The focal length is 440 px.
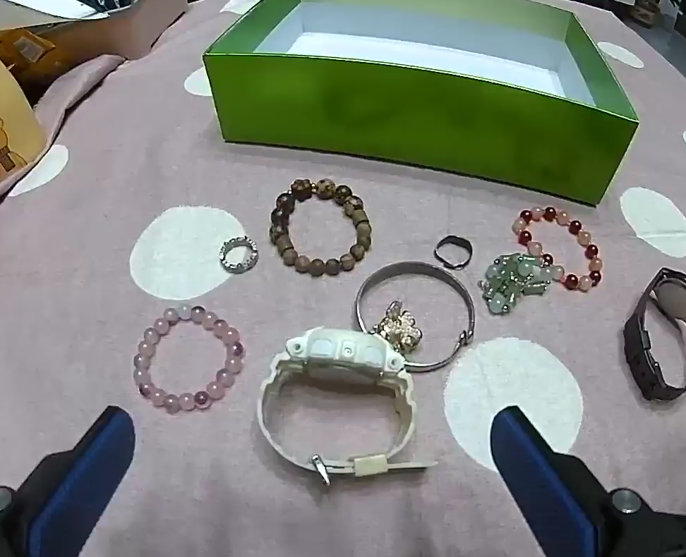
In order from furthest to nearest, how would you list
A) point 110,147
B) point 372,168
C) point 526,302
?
point 110,147 > point 372,168 > point 526,302

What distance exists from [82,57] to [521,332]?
1.654 ft

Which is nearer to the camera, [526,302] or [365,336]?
[365,336]

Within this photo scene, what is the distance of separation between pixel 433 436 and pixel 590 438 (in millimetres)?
81

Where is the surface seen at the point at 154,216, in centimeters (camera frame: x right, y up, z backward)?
(-12.0, 4.0, -25.6)

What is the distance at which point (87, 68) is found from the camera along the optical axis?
1.161 ft

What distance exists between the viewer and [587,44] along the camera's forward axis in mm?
282

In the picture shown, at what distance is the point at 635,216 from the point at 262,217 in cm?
26.0

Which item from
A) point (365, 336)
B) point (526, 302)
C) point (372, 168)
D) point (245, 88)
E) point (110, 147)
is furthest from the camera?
point (110, 147)

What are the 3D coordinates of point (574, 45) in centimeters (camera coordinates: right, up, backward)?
(21.5, 21.2, -31.4)

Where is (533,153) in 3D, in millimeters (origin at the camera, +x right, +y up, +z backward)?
(120, 78, -245)

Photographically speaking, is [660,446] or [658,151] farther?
[658,151]

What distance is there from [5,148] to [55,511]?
346 mm

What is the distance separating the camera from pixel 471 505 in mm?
162

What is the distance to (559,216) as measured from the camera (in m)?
0.253

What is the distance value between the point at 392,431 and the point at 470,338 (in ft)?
0.200

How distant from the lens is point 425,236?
246 millimetres

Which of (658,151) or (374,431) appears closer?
(374,431)

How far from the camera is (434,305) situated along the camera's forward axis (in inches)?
8.66

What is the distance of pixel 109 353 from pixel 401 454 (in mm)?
154

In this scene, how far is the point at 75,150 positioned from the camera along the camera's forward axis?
0.999 feet

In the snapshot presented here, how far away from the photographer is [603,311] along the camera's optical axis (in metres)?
0.217

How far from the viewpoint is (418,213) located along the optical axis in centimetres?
25.6
